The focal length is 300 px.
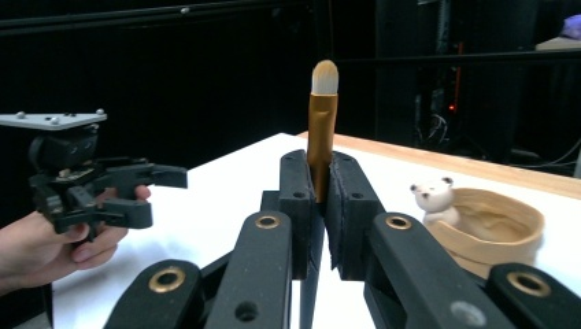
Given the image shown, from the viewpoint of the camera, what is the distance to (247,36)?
1.399 metres

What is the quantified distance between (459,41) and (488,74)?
0.907 ft

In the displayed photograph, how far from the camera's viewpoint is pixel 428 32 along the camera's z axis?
178.7 centimetres

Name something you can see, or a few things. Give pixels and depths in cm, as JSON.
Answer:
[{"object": "tan pouch-shaped cup", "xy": [491, 229], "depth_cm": 25.0}, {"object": "gold-handled brush", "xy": [322, 117], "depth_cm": 9.6}]

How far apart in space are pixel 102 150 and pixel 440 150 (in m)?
1.823

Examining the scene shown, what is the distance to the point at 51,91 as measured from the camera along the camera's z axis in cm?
92.5

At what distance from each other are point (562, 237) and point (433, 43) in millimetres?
1811

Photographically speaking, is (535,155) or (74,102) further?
(535,155)

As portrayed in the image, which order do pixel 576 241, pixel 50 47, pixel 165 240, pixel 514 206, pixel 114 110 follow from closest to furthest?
pixel 514 206 < pixel 576 241 < pixel 165 240 < pixel 50 47 < pixel 114 110

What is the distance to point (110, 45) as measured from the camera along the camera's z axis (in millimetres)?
1011

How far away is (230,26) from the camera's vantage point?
1328 mm

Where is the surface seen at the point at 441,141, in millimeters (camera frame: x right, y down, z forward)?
(975, -143, 1904)

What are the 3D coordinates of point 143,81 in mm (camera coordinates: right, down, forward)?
(-552, -310, 1114)

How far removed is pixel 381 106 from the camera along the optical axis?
4.970ft

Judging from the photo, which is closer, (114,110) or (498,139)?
(114,110)

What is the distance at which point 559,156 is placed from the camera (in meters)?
1.595

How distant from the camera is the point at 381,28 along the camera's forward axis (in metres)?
1.381

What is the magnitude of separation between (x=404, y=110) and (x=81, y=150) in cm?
155.4
